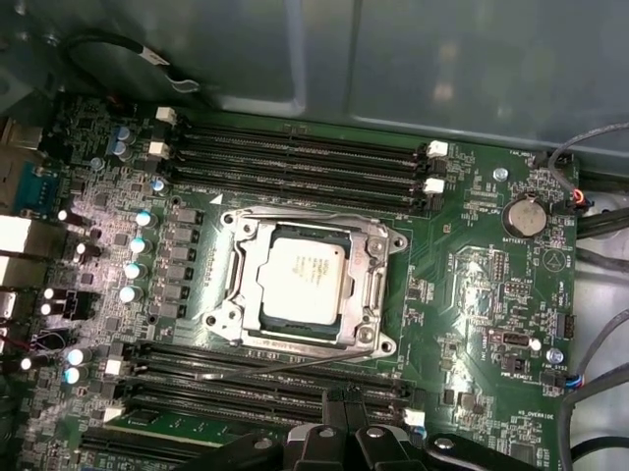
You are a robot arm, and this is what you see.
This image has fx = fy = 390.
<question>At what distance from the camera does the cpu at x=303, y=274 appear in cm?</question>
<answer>20.3 cm</answer>
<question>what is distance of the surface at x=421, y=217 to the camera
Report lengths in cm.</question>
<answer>21.4 cm</answer>
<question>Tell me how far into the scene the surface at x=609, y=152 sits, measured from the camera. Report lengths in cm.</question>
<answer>20.9 cm</answer>
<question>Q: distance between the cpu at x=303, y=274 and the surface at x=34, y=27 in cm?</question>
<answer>16.5 cm</answer>
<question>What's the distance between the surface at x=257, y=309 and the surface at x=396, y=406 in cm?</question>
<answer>8.5 cm</answer>
